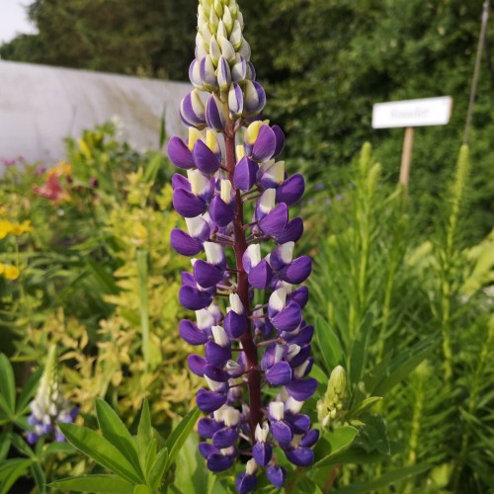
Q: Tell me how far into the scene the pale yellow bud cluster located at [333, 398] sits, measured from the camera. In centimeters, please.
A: 77.8
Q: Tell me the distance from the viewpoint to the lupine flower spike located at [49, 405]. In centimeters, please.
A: 104.0
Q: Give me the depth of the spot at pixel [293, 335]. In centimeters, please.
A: 78.9
